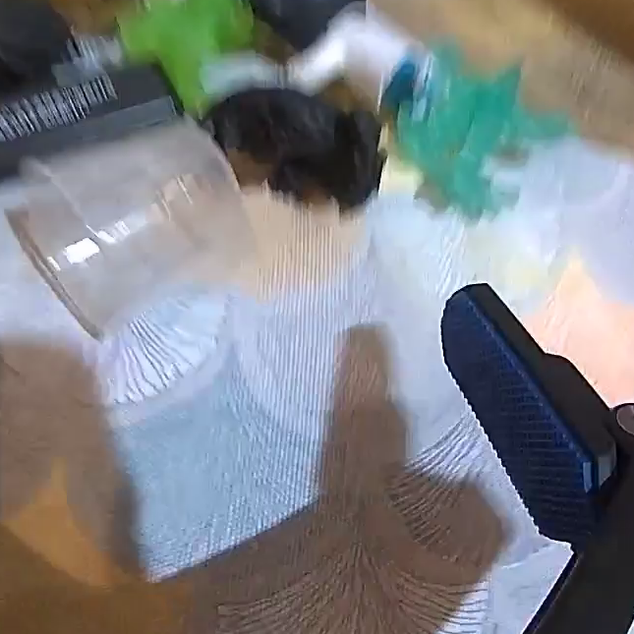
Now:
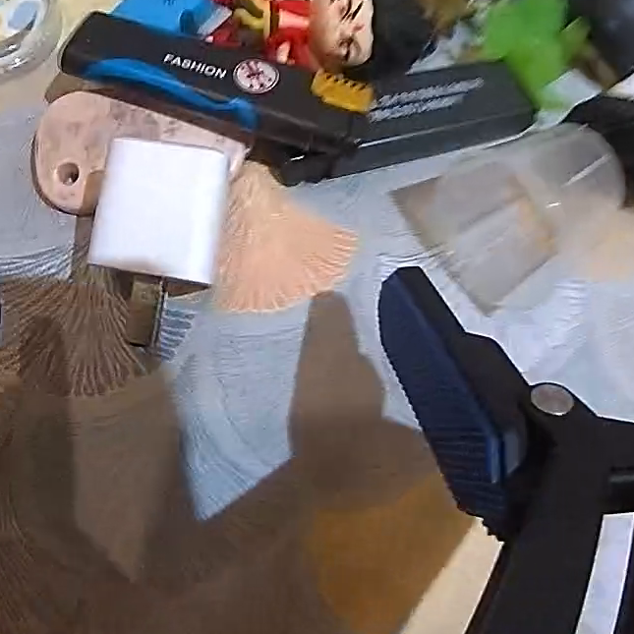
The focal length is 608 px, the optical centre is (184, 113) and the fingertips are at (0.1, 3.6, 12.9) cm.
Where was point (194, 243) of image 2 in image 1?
out of view
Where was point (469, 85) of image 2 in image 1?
[99, 94]
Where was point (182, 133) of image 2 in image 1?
out of view
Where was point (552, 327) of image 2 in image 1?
[182, 349]
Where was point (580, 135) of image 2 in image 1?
[185, 134]
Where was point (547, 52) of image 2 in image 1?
[193, 46]
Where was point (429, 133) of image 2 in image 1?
[46, 150]
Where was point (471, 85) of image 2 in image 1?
[101, 93]
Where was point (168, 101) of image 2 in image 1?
out of view
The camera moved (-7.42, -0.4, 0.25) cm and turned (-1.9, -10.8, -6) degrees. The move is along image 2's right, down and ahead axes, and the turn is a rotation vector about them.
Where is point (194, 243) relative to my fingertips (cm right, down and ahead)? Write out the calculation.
In image 1: out of view, so can't triangulate
Depth by eye ~ 12.1 cm
Right of the camera = (x - centre x) * depth / focal length = (194 - 184) * 12.1 / 608 = 0.2 cm
Down from the camera = (y - centre y) * depth / focal length = (243 - 113) * 12.1 / 608 = 2.6 cm
From the fingertips = (right, down, depth) - fingertips = (0.2, 2.6, 12.1) - (0.1, 3.6, 12.9) = (0.1, -1.0, -0.8) cm
Is that point where the fingertips would close? maybe
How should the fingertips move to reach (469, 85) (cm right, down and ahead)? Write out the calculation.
In image 1: (99, 94)
Lens distortion: too large to triangulate
Depth by eye ~ 16.3 cm
Right of the camera ~ 8.3 cm
Down from the camera ~ -0.8 cm
From the fingertips = (right, down, depth) - fingertips = (8.3, -0.8, 16.3) - (0.1, 3.6, 12.9) = (8.2, -4.4, 3.4) cm
Is that point where the fingertips would close? no
